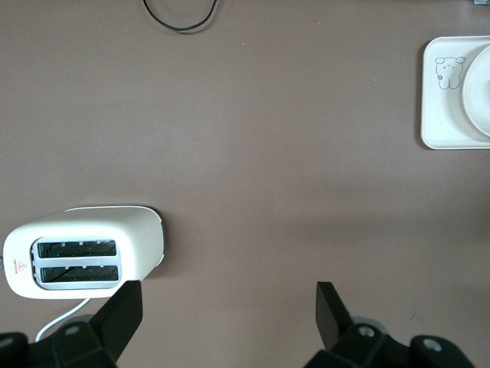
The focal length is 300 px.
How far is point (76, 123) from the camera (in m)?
0.62
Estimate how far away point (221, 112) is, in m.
0.61
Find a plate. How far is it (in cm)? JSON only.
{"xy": [477, 80], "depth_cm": 59.5}
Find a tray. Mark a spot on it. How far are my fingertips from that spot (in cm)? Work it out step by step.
Where the fingertips would meet: pixel (228, 299), depth ≈ 16.4 cm
Tray: pixel (446, 128), depth ≈ 60.5 cm
Forward = object depth - fingertip depth = 60.5 - 16.4 = 44.1 cm
Right of the fingertips ≈ 42.0 cm
Down from the fingertips ≈ -18.3 cm
Total distance = sqrt(forward^2 + right^2 + down^2) = sqrt(44.1^2 + 42.0^2 + (-18.3)^2) = 63.6 cm
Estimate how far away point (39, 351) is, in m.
0.10
